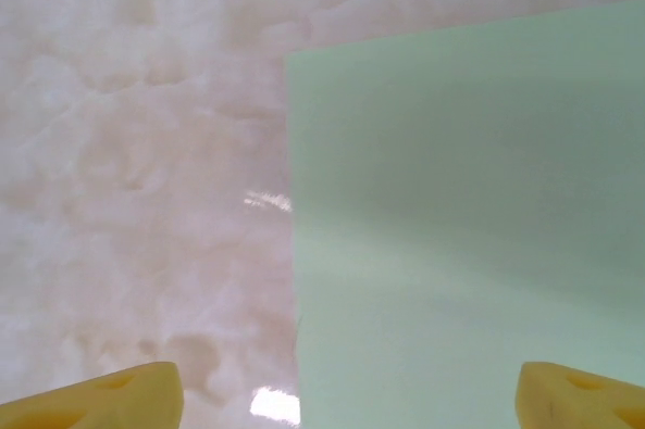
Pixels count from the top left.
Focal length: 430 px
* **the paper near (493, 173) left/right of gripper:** Right
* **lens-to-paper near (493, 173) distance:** 13.4 centimetres
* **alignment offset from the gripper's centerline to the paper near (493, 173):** Right: 4.5 centimetres, up: 2.7 centimetres
